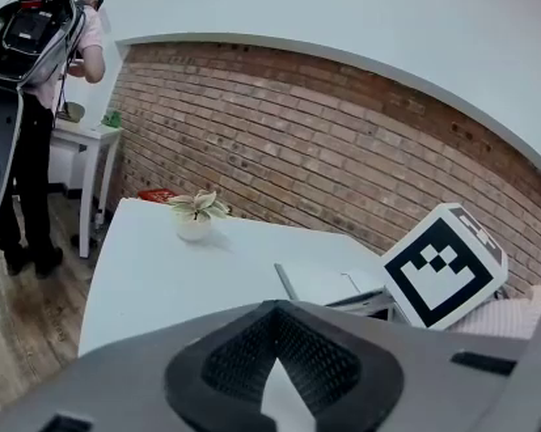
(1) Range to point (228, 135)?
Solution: approx. 93.5 cm
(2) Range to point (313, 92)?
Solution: approx. 77.5 cm
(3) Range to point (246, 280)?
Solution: approx. 29.0 cm
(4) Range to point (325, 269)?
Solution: approx. 42.3 cm
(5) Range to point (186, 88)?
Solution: approx. 98.5 cm
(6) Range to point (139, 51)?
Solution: approx. 109.6 cm
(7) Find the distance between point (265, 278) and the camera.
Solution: approx. 31.4 cm
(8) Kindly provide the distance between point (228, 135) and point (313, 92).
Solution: approx. 46.2 cm
